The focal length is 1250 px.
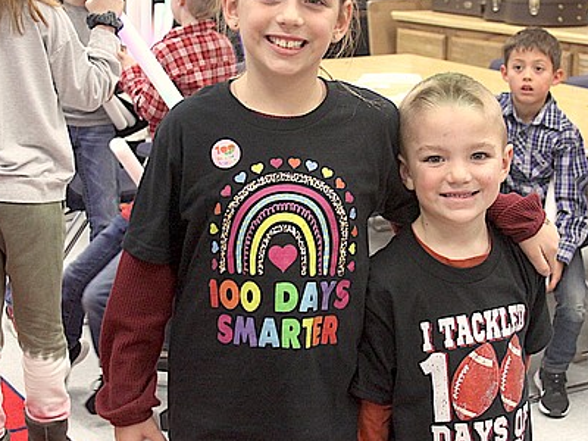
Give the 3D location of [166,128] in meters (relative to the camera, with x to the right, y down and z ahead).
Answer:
(-0.17, -0.12, 1.64)

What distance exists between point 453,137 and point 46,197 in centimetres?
139

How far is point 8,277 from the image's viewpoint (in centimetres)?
324

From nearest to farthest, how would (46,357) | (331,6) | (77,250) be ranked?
(331,6) < (46,357) < (77,250)

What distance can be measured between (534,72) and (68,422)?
5.10 ft

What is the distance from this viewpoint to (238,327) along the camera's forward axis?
5.38ft

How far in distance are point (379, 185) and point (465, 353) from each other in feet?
0.84

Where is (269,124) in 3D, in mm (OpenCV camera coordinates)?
(-31, -125, 1631)

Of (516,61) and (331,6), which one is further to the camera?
(516,61)

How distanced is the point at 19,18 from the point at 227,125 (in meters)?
1.26

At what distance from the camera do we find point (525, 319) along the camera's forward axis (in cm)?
178

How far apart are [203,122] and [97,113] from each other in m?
2.31

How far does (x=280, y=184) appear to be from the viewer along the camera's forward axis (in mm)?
1622

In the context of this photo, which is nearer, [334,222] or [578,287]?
[334,222]

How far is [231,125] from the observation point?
163cm

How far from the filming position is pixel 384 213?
1.81m

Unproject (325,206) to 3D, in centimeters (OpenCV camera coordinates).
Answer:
(4, -2, 164)

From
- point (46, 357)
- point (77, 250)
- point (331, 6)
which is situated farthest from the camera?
point (77, 250)

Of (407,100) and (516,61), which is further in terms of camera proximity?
(516,61)

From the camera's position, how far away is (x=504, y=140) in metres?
1.74

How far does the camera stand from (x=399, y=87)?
4652 millimetres

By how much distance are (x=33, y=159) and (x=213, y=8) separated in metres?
0.88

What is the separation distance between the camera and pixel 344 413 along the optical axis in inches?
67.4
